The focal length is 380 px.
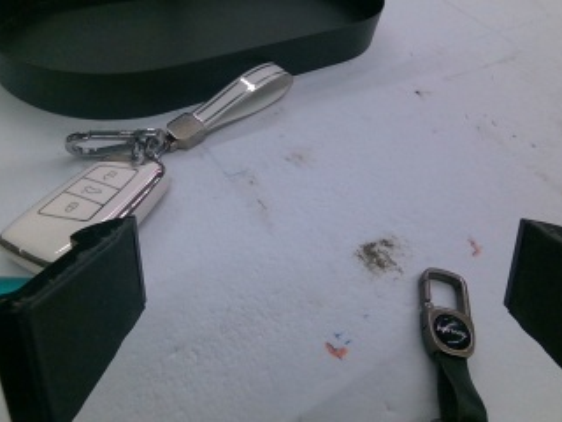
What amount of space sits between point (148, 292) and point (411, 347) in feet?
0.370

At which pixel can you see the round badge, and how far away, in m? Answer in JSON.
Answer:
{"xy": [450, 333], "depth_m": 0.158}

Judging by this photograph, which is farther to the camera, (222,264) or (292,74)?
(292,74)

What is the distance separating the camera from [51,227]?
152 millimetres

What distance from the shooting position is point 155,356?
0.472ft

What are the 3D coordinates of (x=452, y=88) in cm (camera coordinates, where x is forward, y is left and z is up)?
(29.6, -13.4, 9.6)

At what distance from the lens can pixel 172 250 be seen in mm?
173

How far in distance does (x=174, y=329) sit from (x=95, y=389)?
33 millimetres

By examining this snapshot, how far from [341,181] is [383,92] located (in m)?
0.104

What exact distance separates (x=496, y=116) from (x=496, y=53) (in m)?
0.108

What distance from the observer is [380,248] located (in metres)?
0.190

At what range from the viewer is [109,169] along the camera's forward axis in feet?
0.572

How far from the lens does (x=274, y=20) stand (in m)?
0.317

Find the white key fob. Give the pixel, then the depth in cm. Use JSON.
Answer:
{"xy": [79, 211], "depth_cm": 15.8}

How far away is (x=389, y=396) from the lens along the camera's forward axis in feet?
0.481

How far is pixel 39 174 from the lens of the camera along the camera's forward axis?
18.8 centimetres

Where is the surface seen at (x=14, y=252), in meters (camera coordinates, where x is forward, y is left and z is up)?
(0.147, 0.103, -0.016)

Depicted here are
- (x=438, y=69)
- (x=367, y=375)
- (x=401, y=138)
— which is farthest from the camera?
(x=438, y=69)

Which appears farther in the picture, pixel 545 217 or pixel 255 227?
pixel 545 217
